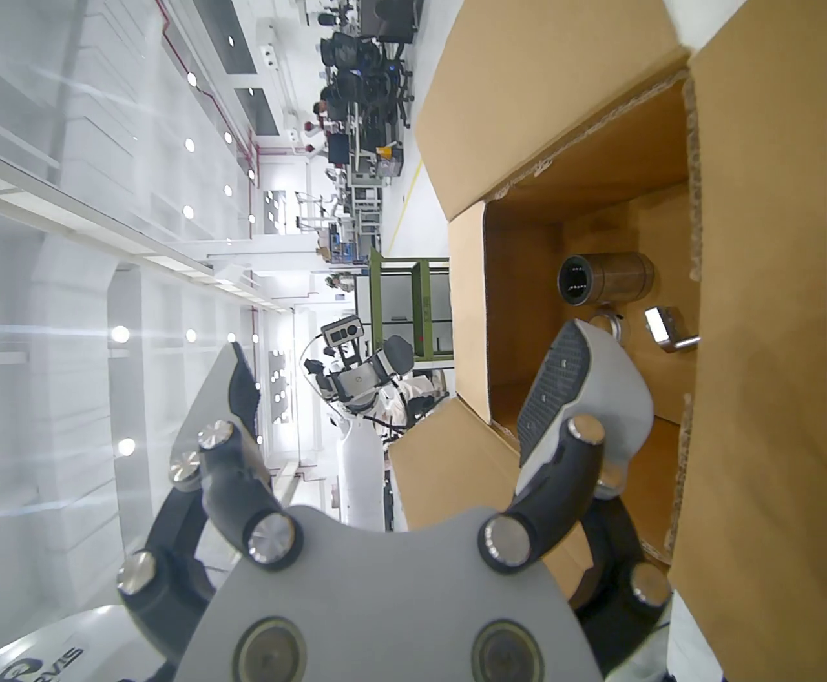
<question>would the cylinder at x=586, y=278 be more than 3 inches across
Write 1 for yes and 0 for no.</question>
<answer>0</answer>
